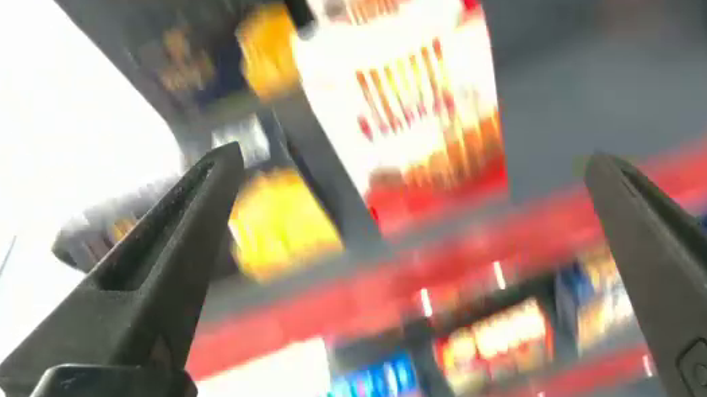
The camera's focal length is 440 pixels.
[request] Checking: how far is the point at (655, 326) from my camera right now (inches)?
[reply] 3.6 inches
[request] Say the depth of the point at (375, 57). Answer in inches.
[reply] 7.9 inches
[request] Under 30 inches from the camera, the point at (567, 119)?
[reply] yes
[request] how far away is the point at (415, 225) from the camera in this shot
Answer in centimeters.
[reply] 30.9 centimeters
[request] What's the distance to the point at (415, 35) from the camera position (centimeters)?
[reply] 20.0 centimeters
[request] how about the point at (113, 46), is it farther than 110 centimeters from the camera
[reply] no
